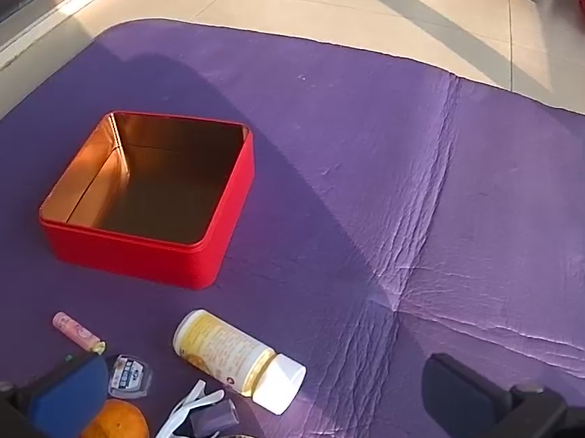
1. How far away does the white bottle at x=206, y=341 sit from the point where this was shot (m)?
0.417 m
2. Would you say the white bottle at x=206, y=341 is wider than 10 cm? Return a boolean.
false
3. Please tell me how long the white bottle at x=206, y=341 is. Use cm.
11.2 cm
